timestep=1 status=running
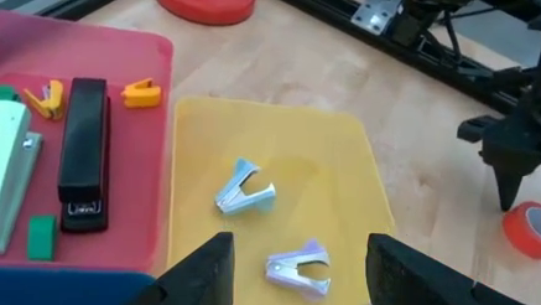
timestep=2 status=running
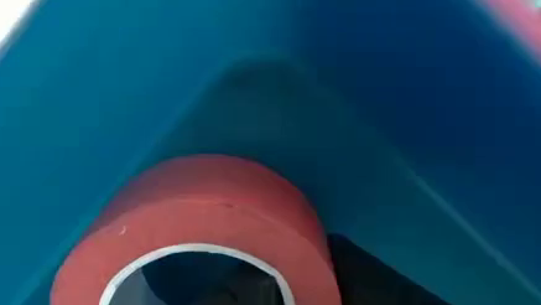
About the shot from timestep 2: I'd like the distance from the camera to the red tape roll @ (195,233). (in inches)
3.0
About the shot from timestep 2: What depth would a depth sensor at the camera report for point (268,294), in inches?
2.8
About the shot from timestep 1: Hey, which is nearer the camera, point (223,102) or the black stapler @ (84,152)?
black stapler @ (84,152)
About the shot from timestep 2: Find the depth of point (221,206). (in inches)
2.9
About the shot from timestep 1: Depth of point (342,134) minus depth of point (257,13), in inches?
-7.8
